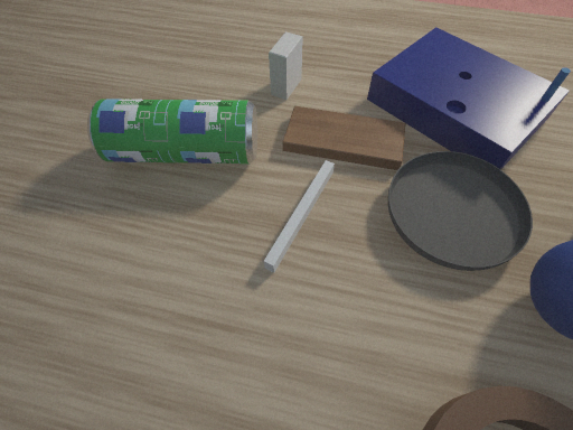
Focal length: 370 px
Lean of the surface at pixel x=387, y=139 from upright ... 90 deg
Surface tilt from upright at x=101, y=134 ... 38 deg
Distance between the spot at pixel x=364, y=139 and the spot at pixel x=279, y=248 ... 13 centimeters
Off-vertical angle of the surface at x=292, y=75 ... 0 deg
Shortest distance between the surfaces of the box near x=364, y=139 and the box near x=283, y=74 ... 2 centimeters
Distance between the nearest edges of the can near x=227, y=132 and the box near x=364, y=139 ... 2 centimeters
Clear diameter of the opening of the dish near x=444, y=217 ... 11 centimeters
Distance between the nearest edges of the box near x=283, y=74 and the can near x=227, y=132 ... 5 centimeters
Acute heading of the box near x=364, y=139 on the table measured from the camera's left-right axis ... 13 deg
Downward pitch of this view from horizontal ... 58 deg
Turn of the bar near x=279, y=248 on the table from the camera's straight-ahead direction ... 29 deg
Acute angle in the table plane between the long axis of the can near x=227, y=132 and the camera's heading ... 87 deg
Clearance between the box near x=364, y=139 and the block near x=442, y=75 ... 1 centimeter
